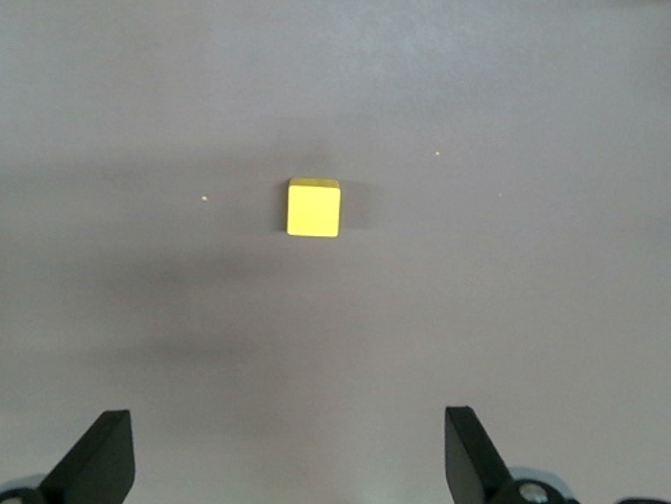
**does the spot at x=88, y=11 sit closer to the lens than the spot at x=217, y=427 does
Return JSON.**
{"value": true}

**Which one's further back, the spot at x=264, y=501 or the spot at x=61, y=477? Return JSON.**
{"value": "spot at x=264, y=501"}

**Distance between the spot at x=173, y=138 and the spot at x=61, y=477 please
In cm, please. Return JSON.**
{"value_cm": 45.9}

**how far away is the spot at x=608, y=10 from the camera in this shot
In cm, please. Return JSON.**
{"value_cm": 50.7}

**If I'm looking through this camera, how far away is the spot at x=173, y=138 (cm)? Return JSON.**
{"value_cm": 53.1}

**Tell me the distance between the camera and the spot at x=380, y=250. In cm, please. Return JSON.**
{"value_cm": 57.6}

**Distance, the spot at x=88, y=11 to the spot at x=380, y=250 (cm)? Return JSON.**
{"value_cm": 37.6}

